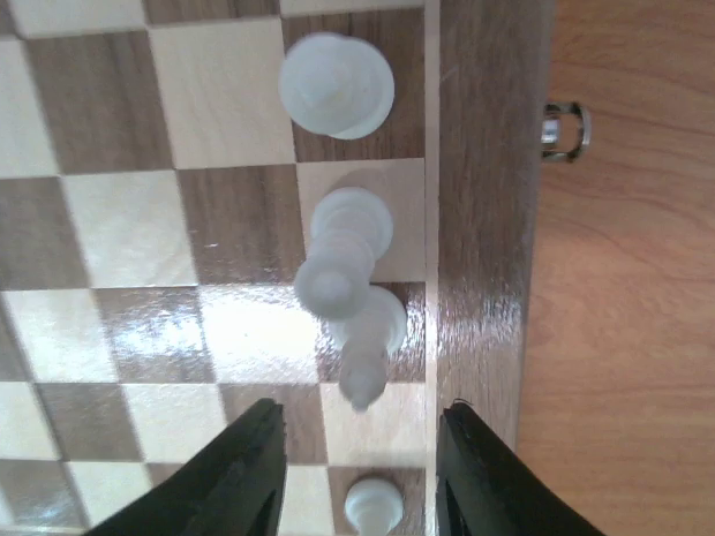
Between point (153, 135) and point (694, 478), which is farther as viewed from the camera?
point (694, 478)

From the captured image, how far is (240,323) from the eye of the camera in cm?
12.3

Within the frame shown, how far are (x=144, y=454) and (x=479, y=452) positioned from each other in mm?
119

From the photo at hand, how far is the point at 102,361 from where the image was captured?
0.13 metres

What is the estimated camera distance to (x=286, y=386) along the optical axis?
129mm

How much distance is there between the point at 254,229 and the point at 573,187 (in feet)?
0.29

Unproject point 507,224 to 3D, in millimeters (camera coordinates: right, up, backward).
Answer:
(36, 10, -107)

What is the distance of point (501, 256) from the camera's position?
0.11 metres

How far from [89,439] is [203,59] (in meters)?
0.12

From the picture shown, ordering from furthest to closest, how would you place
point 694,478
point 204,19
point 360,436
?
point 694,478 > point 360,436 > point 204,19

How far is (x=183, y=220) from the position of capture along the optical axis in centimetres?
11.3

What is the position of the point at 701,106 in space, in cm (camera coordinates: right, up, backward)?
(8.9, 4.2, -11.5)

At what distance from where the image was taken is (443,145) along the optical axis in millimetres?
101

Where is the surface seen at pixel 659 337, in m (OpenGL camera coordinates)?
(0.095, -0.022, -0.140)

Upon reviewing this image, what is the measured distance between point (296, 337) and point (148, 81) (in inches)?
2.82

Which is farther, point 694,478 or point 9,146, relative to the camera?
point 694,478

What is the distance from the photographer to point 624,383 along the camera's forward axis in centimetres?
14.7

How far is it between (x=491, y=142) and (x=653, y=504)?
0.15 m

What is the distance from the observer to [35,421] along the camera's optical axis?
14.2 centimetres

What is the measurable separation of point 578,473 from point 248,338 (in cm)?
13.0

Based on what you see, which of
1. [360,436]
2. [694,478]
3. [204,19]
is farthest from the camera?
[694,478]

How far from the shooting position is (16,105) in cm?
10.6

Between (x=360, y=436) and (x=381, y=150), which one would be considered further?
(x=360, y=436)
